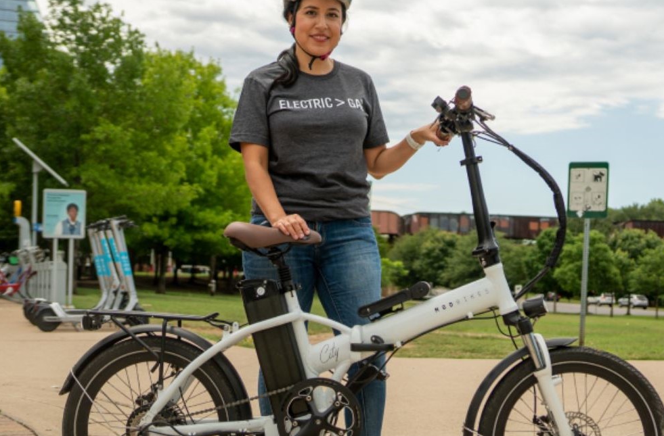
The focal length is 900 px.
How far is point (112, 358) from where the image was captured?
3424 millimetres

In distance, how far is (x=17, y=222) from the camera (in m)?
23.0

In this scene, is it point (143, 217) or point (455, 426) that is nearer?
point (455, 426)

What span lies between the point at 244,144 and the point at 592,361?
1526 millimetres

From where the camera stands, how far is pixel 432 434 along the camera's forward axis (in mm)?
5126

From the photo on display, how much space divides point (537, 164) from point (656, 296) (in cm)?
5501

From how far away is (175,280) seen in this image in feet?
178

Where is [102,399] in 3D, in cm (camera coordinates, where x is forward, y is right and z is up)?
(344, -88, -69)

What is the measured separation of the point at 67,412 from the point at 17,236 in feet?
107

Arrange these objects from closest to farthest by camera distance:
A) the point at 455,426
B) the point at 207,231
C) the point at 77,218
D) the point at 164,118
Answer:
the point at 455,426 → the point at 77,218 → the point at 164,118 → the point at 207,231

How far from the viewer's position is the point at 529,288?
3.37m

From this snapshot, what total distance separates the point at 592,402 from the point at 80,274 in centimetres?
4782

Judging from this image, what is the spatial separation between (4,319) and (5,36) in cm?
1940

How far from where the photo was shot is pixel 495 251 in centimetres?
327

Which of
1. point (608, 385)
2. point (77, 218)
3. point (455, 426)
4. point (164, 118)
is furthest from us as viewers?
point (164, 118)

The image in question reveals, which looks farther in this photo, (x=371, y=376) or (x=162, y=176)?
(x=162, y=176)

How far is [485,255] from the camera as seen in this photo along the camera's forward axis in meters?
3.26

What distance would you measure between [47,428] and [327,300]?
233 cm

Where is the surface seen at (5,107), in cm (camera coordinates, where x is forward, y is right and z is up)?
(2839, -1033, 349)

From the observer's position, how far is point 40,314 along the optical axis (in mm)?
4341

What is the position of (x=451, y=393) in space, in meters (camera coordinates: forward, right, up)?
(6.73, 0.89, -1.31)

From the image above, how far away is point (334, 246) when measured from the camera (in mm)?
3556

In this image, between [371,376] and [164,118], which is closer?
[371,376]
